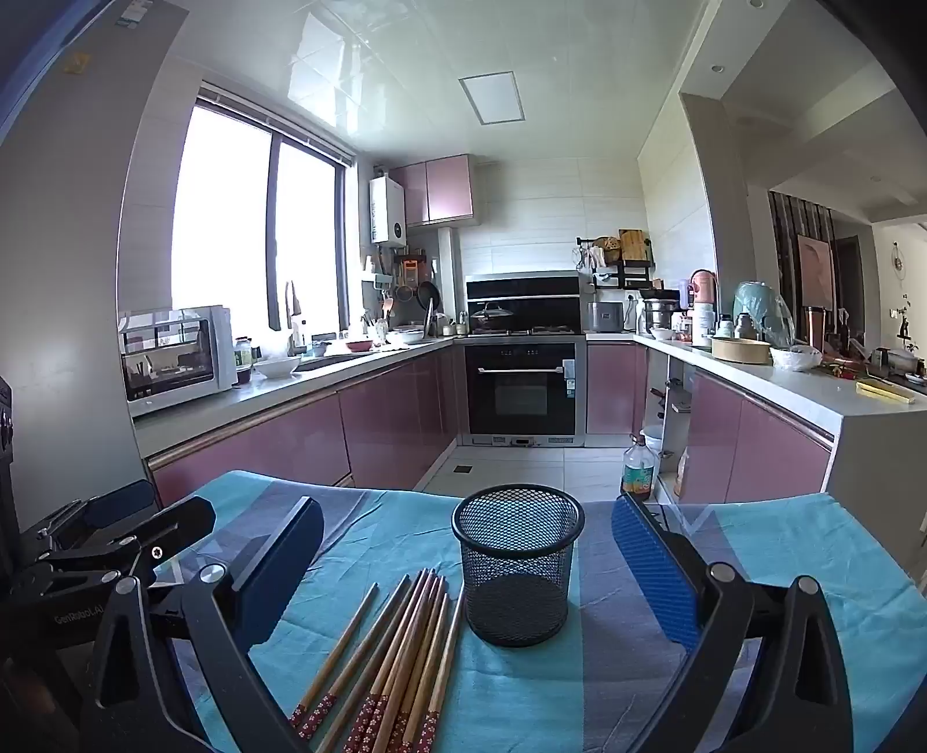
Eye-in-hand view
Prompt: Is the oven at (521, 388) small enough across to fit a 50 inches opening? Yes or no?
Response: Yes.

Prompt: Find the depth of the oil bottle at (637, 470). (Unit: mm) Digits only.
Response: 1516

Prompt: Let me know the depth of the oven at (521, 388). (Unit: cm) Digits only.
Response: 229.5

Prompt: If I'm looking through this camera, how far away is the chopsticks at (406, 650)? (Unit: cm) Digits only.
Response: 18.6

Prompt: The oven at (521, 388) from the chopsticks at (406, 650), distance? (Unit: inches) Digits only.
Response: 85.0

